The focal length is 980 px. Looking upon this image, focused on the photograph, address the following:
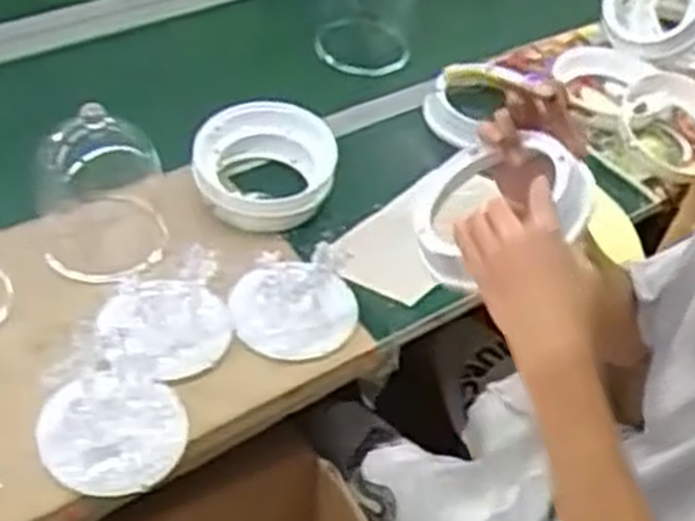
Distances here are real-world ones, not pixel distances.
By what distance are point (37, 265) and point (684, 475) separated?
2.286ft

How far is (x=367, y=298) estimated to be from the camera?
108.2 cm

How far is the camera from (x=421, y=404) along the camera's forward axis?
4.044 ft

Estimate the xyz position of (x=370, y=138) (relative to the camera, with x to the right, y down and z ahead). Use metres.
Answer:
(0.031, -0.164, 1.315)

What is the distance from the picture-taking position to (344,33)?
1531mm

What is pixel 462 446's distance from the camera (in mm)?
1225

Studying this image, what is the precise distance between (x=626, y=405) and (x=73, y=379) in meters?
0.581

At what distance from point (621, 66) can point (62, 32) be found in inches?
30.92

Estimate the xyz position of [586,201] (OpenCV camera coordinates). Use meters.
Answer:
(0.188, -0.047, 0.775)

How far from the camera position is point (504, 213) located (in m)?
0.771

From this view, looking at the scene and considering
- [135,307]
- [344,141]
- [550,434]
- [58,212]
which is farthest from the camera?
[344,141]

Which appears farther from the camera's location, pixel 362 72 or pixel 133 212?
pixel 362 72

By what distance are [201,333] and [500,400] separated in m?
0.398

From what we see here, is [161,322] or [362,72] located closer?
[161,322]

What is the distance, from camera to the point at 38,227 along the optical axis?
1120mm

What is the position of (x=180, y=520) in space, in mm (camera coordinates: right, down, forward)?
(-220, 343, 1290)

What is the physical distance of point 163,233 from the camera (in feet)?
3.731

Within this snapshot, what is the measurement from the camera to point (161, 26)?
139.8 cm

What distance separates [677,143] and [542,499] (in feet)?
1.720

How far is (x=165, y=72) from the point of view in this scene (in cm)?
139.8

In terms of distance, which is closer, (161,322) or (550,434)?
(550,434)

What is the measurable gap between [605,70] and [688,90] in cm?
12.8

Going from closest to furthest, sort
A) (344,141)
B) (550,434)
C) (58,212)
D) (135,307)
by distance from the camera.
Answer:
(550,434), (135,307), (58,212), (344,141)
